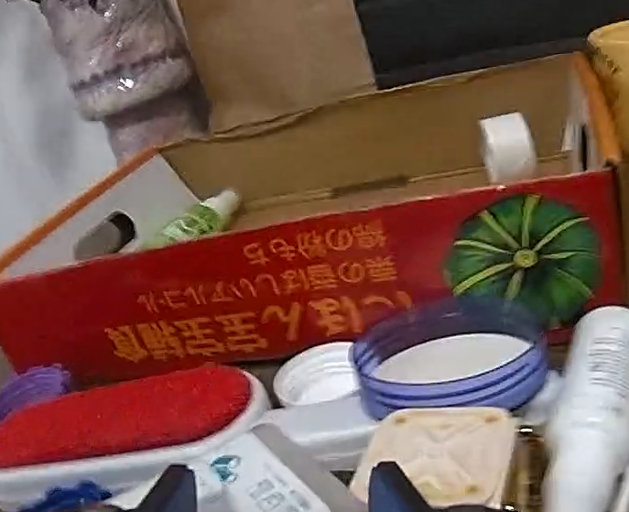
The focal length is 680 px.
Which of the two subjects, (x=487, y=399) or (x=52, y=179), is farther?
(x=52, y=179)

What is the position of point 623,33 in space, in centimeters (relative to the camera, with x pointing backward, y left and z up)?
(-43.4, -22.0, 16.2)

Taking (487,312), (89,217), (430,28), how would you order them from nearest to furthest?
(487,312) < (89,217) < (430,28)

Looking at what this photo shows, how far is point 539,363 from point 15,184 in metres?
0.936

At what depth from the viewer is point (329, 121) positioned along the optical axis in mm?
488

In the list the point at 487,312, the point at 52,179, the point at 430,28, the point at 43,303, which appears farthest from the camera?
the point at 52,179

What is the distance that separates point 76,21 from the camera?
645mm

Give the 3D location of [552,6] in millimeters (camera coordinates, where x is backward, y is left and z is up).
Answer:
(-495, -189, 200)

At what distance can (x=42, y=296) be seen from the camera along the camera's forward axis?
0.325 metres

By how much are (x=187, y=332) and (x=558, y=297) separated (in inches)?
6.48

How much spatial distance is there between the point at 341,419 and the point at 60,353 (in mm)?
183

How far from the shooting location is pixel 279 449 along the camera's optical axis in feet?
0.627

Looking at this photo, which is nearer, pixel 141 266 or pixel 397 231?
pixel 397 231

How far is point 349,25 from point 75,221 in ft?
1.031

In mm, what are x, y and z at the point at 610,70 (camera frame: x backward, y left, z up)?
(-399, -190, 122)

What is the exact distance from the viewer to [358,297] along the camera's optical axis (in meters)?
0.274

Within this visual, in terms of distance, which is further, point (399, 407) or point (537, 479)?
point (399, 407)

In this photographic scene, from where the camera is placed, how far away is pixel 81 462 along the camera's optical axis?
0.776 feet

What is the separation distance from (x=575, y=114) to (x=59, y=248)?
0.328m

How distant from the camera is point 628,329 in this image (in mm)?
210

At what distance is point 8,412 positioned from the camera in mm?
310

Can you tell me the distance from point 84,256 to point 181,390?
0.202m

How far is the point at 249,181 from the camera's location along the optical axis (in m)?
0.526
